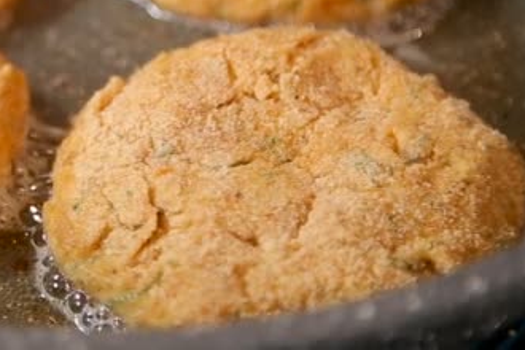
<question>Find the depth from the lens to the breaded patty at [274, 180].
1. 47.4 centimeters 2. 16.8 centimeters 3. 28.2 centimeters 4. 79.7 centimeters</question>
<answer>3</answer>
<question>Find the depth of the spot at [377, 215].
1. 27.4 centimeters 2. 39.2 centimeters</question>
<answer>1</answer>
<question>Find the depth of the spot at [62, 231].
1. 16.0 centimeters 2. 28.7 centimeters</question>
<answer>2</answer>
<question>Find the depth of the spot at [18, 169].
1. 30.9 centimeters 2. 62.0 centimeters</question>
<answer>1</answer>
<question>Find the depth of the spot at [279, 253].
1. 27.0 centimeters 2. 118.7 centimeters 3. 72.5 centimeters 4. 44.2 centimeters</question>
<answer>1</answer>
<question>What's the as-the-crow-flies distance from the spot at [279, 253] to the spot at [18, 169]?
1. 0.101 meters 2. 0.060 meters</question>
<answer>2</answer>
